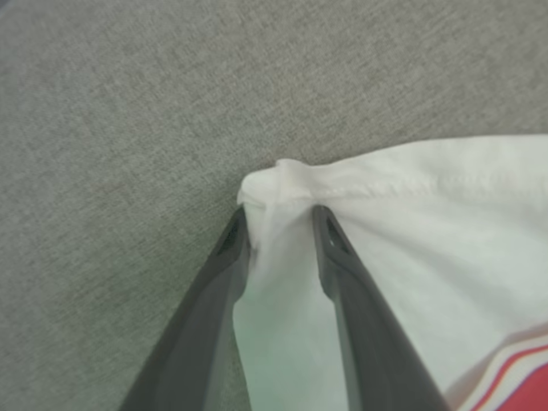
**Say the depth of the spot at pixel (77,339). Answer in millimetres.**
98 mm.

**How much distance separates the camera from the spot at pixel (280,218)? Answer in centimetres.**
10.0 cm.

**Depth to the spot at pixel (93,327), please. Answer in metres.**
0.097 m.

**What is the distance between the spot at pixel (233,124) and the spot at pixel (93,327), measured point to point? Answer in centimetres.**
8.6 cm.

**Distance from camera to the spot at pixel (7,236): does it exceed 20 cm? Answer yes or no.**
No.

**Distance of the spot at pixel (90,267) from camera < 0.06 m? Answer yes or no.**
No.

